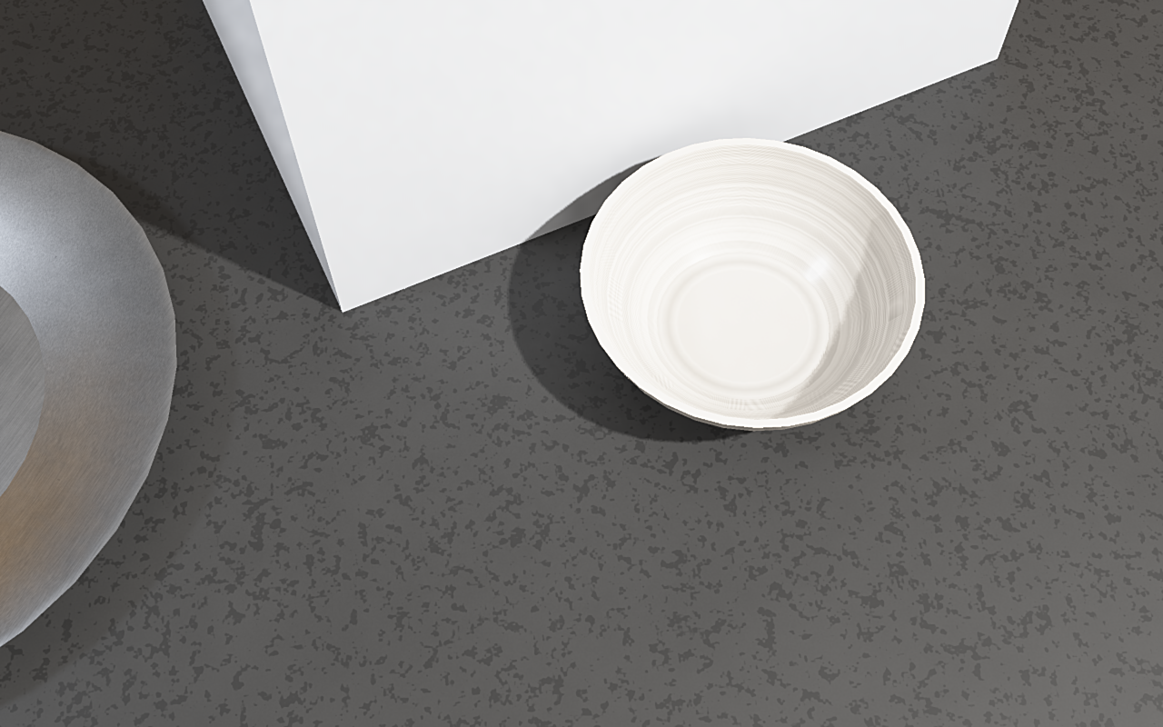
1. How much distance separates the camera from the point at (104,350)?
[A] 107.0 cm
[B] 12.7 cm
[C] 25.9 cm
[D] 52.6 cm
[D] 52.6 cm
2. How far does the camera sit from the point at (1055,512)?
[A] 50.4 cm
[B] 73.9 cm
[A] 50.4 cm
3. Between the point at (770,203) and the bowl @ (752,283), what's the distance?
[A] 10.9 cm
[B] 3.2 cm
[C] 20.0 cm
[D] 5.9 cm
[B] 3.2 cm
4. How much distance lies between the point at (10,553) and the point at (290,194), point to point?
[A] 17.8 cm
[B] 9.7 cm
[A] 17.8 cm
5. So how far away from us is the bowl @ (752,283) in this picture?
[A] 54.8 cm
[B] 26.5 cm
[A] 54.8 cm
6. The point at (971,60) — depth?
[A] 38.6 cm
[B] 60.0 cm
[B] 60.0 cm
